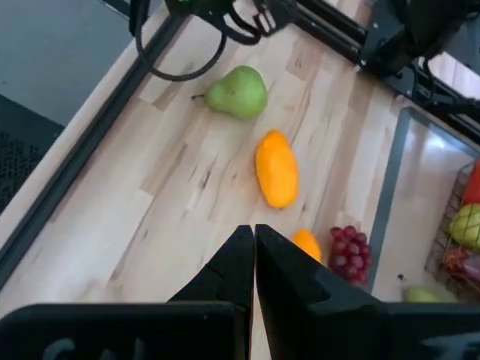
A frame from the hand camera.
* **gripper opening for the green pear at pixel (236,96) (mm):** 78
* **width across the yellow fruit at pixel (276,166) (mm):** 56
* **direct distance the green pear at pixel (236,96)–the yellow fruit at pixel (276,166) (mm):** 112
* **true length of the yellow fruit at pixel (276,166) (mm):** 105
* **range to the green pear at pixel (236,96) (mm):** 452
